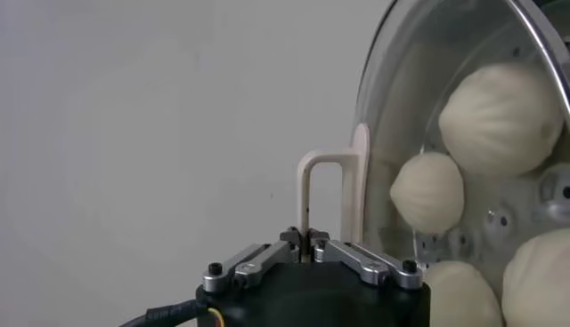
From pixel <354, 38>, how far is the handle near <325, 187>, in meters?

0.252 meters or so.

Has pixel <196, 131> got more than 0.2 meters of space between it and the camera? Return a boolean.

True

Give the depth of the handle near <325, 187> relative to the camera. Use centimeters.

Roughly 52.2 centimeters from the viewpoint.

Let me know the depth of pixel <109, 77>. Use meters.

Somewhere near 0.490 meters.

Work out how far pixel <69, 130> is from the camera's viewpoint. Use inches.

It's roughly 20.0 inches from the lens.

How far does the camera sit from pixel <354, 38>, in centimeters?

Pixel <354, 38> sits about 47.3 centimeters away.

